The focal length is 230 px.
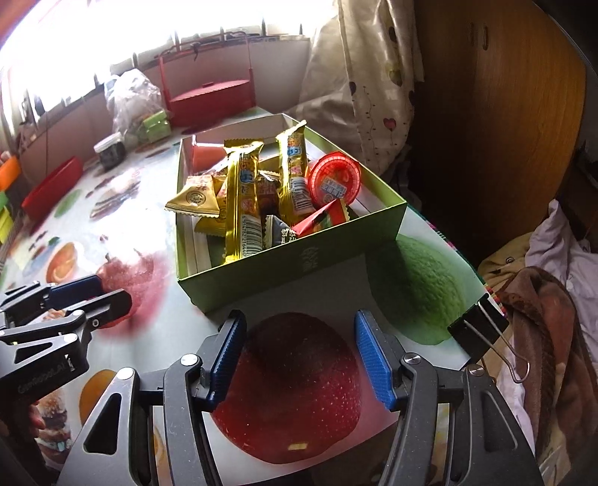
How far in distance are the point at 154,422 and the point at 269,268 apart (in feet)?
0.39

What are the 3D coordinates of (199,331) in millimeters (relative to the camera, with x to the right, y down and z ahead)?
(-60, 47, 126)

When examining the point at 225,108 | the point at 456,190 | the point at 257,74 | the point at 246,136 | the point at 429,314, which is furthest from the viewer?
the point at 456,190

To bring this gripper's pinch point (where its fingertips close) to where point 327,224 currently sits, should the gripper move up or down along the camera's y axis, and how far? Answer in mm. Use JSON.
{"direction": "up", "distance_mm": 55}

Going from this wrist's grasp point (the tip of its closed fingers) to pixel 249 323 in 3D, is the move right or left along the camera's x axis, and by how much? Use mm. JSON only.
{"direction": "left", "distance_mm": 30}

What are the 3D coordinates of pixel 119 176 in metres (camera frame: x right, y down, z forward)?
(-0.309, -0.136, 0.294)

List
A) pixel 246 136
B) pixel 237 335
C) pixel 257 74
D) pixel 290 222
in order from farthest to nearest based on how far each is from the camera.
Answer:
pixel 257 74, pixel 246 136, pixel 290 222, pixel 237 335

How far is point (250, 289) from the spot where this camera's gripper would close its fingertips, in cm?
3.4

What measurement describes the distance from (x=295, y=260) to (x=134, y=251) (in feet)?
0.51

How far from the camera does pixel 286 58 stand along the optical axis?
1.849 feet

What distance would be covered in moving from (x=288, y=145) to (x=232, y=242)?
4.14 inches

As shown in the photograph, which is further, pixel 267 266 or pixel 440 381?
pixel 267 266

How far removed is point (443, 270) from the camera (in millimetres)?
144

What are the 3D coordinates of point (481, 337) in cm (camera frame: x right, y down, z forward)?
(11.8, 5.3, 10.5)

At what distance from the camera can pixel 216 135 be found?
268mm

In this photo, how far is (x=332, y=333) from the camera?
122 mm

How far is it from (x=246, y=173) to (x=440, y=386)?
17.0cm

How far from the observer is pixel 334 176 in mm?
169

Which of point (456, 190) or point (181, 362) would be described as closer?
point (181, 362)

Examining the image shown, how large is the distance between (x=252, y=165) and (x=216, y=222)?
0.05 m

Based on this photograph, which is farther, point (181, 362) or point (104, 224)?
point (104, 224)

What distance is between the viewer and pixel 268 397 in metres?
0.10

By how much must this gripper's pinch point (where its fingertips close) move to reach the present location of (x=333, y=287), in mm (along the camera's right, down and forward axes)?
(21, -16, 13)

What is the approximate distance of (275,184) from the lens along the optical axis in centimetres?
17.8

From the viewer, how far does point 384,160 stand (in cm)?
56.4

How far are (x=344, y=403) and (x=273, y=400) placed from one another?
36 mm

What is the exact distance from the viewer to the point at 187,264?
0.14 metres
